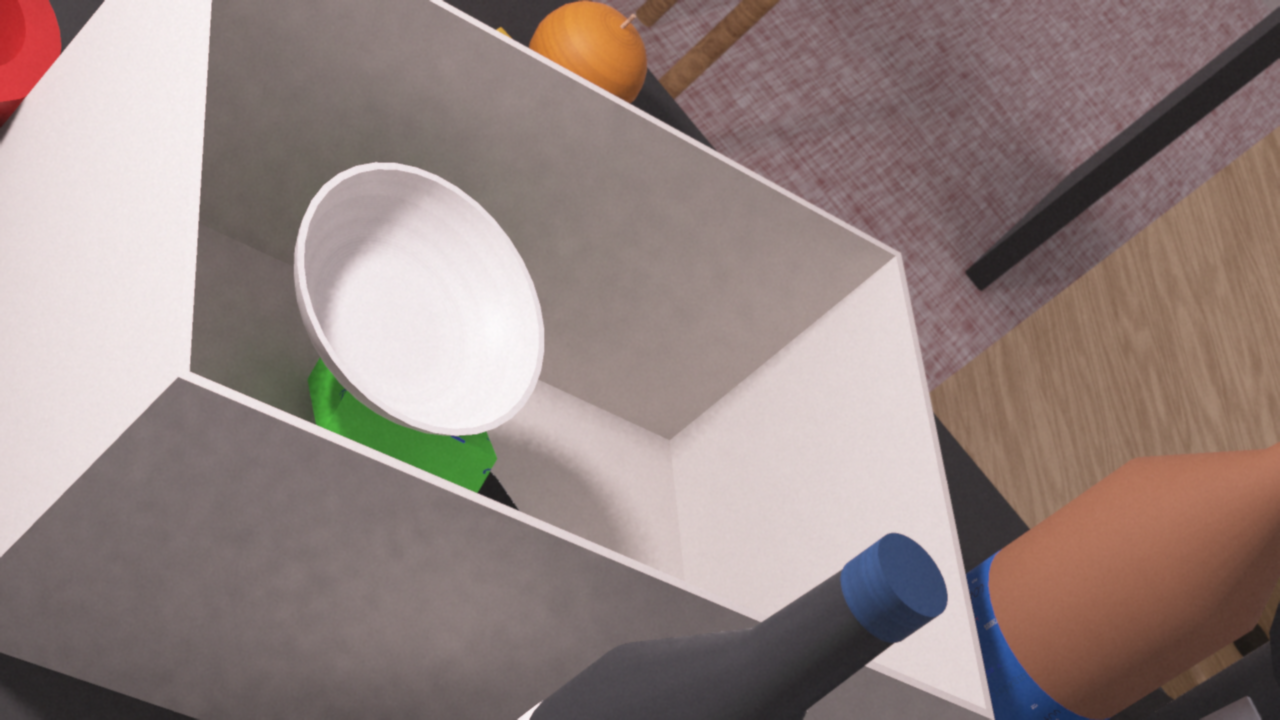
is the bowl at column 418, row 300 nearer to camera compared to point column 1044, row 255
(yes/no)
yes
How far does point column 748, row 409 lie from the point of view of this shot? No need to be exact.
approximately 47 inches
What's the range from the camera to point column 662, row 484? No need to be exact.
approximately 48 inches
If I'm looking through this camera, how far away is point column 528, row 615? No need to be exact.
approximately 35 inches
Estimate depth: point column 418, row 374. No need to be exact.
approximately 40 inches
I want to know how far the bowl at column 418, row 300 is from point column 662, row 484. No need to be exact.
approximately 9 inches
